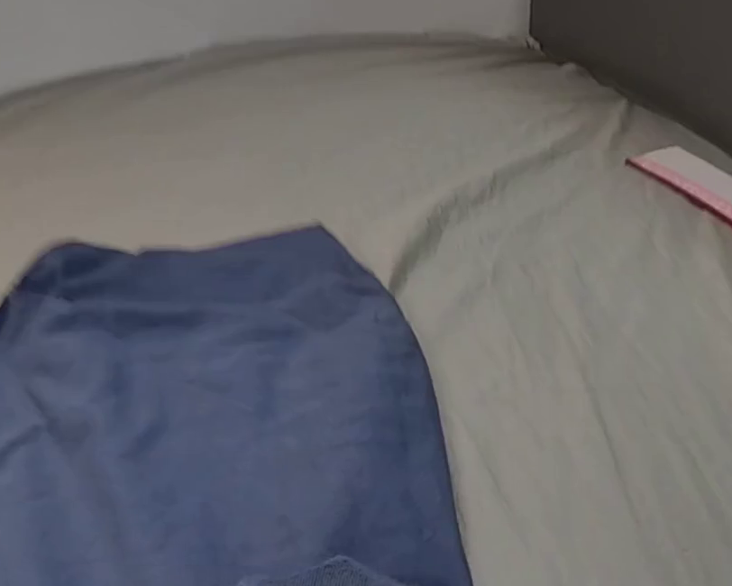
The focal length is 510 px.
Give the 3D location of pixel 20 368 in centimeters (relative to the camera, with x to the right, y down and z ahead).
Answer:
(-20.8, 3.2, 26.2)

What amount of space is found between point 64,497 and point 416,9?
1.223 meters

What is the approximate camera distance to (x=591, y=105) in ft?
2.391

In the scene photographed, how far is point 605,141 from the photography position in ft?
1.950

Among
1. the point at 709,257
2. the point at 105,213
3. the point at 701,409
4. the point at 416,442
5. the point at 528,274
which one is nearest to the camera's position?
the point at 416,442

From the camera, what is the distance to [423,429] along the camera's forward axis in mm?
233

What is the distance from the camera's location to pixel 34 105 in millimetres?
863

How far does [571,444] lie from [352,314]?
0.137m

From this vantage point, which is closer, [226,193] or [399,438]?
[399,438]

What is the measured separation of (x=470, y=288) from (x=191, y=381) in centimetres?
18.0

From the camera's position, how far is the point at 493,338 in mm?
290

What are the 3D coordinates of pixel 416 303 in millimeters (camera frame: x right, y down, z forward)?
(31, 6, 314)

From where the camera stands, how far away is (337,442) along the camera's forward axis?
0.228 m

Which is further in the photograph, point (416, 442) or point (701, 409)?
point (701, 409)

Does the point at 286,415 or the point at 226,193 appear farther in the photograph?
the point at 226,193

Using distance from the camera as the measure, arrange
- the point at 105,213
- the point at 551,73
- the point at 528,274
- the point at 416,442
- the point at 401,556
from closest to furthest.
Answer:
the point at 401,556 → the point at 416,442 → the point at 528,274 → the point at 105,213 → the point at 551,73

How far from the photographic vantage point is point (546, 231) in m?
0.395

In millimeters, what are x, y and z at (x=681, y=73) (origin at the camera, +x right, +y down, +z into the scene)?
(492, -389, 700)

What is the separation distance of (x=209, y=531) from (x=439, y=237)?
262 mm

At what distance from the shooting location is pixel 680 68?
2.296ft

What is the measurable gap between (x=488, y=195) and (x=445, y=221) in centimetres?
6.7

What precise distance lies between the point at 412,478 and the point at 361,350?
80 millimetres

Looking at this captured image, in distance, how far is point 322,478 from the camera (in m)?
0.211
